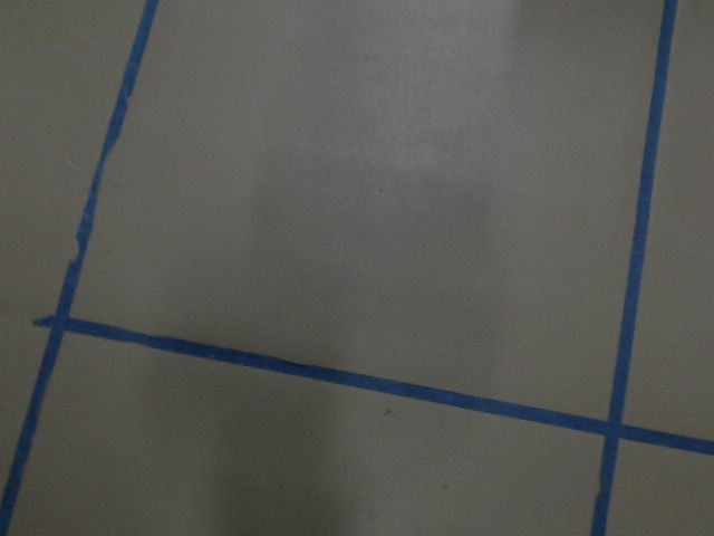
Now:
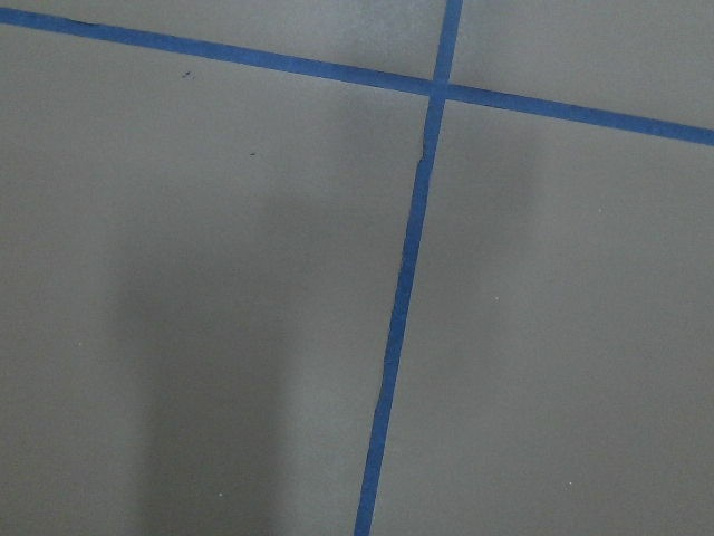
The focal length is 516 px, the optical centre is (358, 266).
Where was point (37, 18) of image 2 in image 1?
[255, 358]
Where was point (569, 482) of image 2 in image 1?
out of view
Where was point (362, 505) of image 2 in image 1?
out of view
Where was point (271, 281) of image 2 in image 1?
out of view
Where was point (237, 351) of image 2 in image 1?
out of view
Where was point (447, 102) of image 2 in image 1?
[622, 441]
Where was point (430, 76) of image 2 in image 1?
[605, 417]
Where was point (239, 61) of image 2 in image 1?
[433, 401]
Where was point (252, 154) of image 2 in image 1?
[444, 486]
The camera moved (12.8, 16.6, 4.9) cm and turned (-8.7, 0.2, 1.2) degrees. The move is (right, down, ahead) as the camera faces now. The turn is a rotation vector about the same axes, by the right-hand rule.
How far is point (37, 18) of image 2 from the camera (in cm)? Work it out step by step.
Same point in image 1: (255, 358)
Lens distortion: small
Corrected for the turn = (255, 358) rotated by (8.7, -0.2, -1.2) degrees = (256, 281)
Shift in y = 281 - 18 = 263 px
Pixels from centre = 281 - 266 = 15 px
Depth = (focal length * move down - pixels from centre * move ahead) / shift = (516 * 16.6 - 15 * 4.9) / 263 = (8565.6 - 73.5) / 263 = 8492.1 / 263 = 32.3 cm
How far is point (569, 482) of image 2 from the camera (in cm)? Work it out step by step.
Same point in image 1: out of view, so can't triangulate
Depth ~ 33.2 cm
